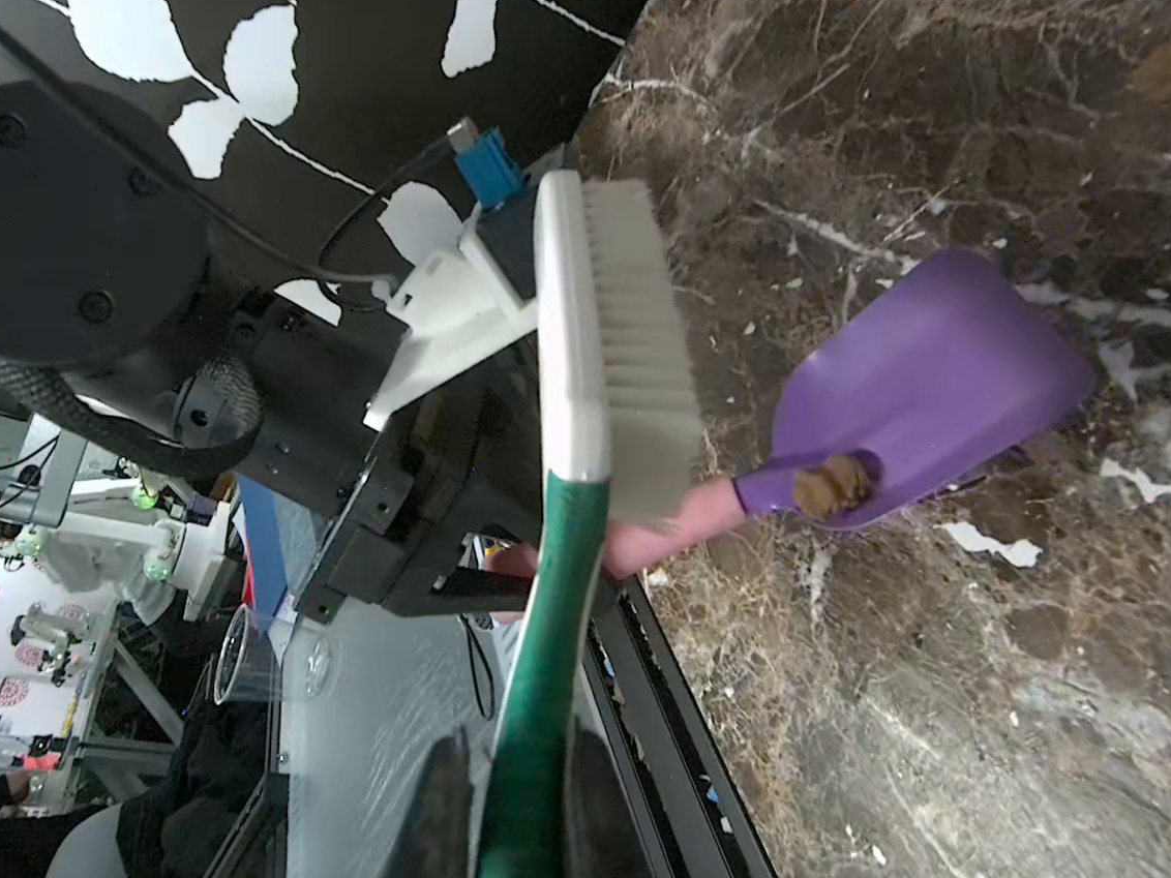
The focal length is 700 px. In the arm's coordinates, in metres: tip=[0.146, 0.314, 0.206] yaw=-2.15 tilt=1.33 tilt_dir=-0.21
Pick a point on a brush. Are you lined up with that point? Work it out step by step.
Brush: at (639, 441)
Going straight down, the gripper lands at: (1140, 860)
Error right in the picture ≈ 0.016 m (measured parallel to the ground, though from here the point appears left of the landing spot)
Error up in the picture ≈ 0.044 m
Picture right, in the arm's axes = (cos(yaw), sin(yaw)) = (cos(-2.15), sin(-2.15)) = (-0.547, -0.837)
Picture up, in the arm's axes = (-sin(yaw), cos(yaw)) = (0.837, -0.547)
Move = error right × picture right + error up × picture up = 0.016 × (-0.547, -0.837) + 0.044 × (0.837, -0.547) = (0.028, -0.037) m
Target = tip + move = (0.146, 0.314) + (0.028, -0.037) = (0.174, 0.277) m
Distance to move = √(0.028² + (-0.037)²) = 0.046 m
Lined up (within 0.02 m)? 0.046 ≥ 0.02, so no
